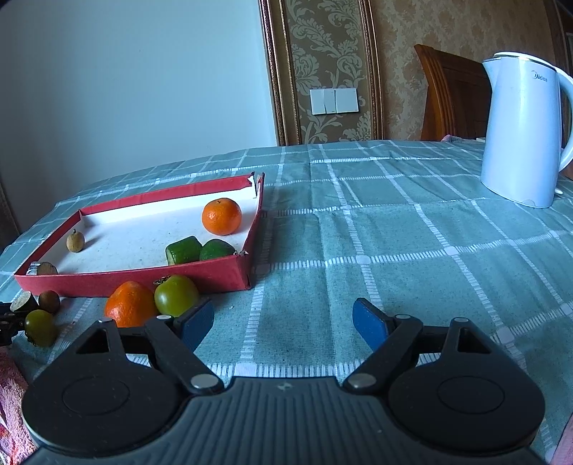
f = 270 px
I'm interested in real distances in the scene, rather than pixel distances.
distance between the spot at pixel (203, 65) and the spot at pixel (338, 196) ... 74 centimeters
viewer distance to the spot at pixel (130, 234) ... 32 centimeters
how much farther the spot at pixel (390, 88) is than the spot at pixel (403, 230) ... 62 centimeters
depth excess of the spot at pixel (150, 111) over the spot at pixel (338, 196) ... 42 centimeters
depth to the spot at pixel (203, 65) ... 74 centimeters
